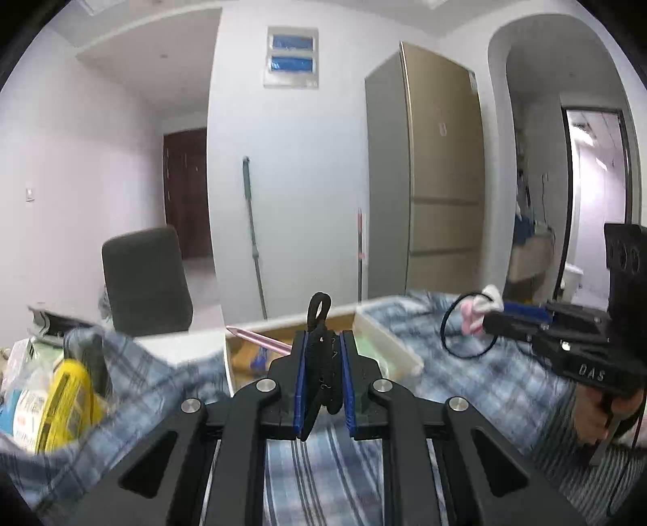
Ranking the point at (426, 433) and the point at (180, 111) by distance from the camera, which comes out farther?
I'd go with the point at (180, 111).
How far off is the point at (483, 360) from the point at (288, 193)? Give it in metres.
It's about 1.267 meters.
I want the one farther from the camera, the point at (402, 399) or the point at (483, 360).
The point at (483, 360), by depth.
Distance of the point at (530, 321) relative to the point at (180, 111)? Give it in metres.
My estimate is 4.332 meters.
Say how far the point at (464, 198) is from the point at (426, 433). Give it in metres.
Around 1.301 meters, point to point.
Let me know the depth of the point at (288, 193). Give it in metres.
It's about 1.351 meters away.
